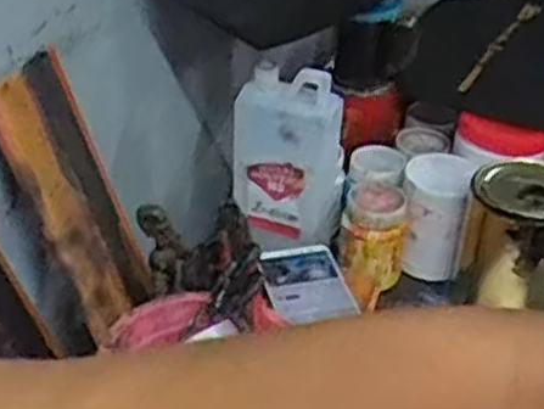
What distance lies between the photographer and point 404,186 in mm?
904

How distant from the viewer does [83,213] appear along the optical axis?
0.753 m

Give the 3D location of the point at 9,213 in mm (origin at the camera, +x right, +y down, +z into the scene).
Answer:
(-226, 8, 760)

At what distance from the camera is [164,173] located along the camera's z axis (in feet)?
3.294

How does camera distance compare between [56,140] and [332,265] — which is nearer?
[56,140]

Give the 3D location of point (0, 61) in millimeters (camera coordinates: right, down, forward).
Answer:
(-219, -115, 722)

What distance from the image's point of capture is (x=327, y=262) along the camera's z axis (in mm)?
853

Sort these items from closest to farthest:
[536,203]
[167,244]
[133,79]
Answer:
[167,244] → [536,203] → [133,79]

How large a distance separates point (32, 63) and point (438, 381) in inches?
20.78

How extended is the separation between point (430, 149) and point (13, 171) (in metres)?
0.469

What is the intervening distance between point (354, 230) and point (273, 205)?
0.087m

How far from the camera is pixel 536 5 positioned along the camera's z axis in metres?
1.124

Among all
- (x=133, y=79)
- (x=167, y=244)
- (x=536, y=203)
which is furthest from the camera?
(x=133, y=79)

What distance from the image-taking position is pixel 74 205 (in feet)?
2.449

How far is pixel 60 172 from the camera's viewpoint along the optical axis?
29.01 inches

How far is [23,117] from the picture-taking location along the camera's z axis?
0.706 metres

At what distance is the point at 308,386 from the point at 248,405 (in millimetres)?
24

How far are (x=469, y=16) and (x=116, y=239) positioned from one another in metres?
0.586

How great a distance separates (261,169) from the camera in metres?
0.882

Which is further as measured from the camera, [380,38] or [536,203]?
[380,38]

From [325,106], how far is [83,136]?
0.230 metres

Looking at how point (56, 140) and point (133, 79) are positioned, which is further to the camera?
point (133, 79)

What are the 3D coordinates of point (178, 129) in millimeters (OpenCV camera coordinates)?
(-106, -84, 1010)
